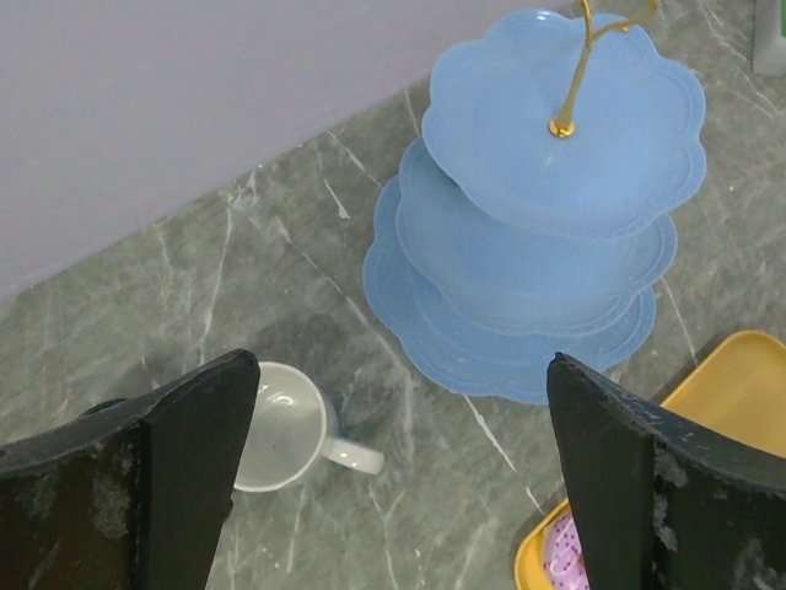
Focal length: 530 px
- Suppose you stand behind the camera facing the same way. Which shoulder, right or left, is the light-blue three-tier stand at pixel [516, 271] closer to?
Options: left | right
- right
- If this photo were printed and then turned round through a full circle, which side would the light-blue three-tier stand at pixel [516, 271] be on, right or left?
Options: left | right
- right
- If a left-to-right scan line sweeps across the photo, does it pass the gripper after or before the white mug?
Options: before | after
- after
